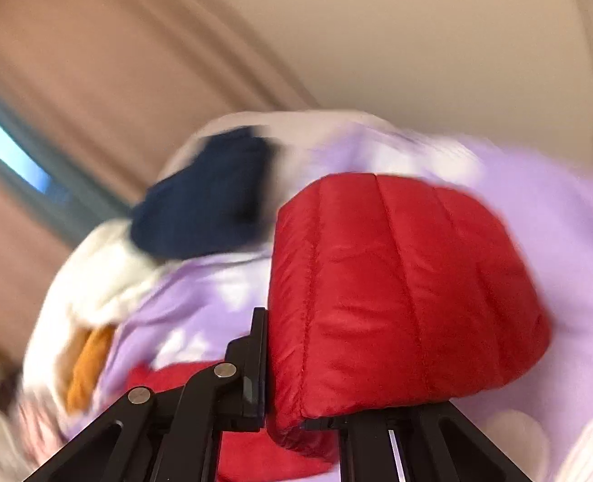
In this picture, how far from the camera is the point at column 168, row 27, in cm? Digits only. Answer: 96.5
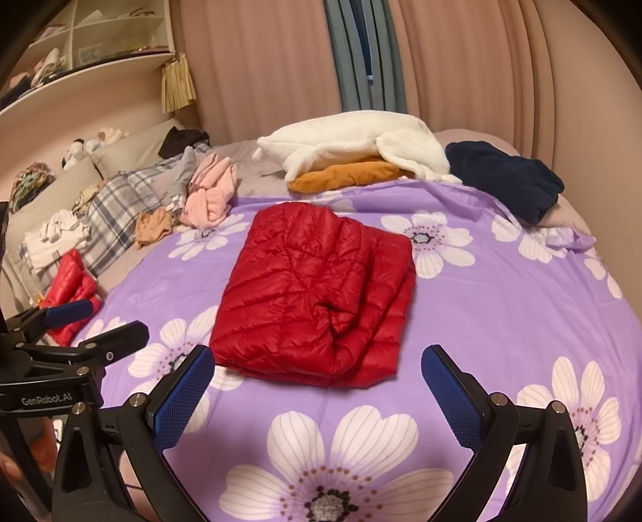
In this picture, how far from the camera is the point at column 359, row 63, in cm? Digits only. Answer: 87.6
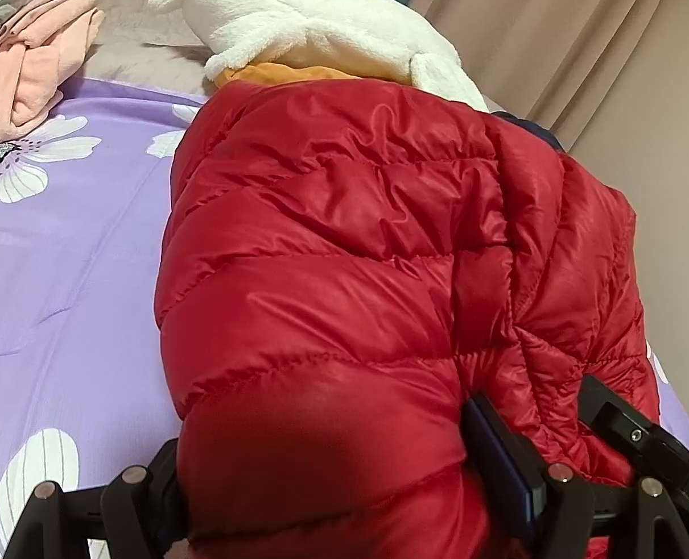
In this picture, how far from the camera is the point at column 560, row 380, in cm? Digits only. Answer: 10.2
